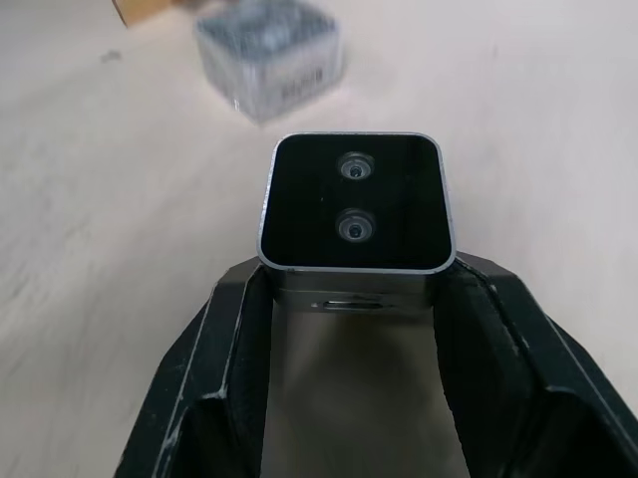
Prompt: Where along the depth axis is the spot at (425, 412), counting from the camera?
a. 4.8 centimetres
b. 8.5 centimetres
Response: b.

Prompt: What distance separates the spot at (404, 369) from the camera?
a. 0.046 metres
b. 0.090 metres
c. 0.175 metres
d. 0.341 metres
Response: b.

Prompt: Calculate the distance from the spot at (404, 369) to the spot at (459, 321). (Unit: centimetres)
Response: 2.2 centimetres

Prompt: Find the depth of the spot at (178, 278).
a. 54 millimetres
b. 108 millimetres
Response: b.

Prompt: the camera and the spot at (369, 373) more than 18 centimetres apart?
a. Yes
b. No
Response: b.

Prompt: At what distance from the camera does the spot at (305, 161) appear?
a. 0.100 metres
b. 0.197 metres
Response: a.

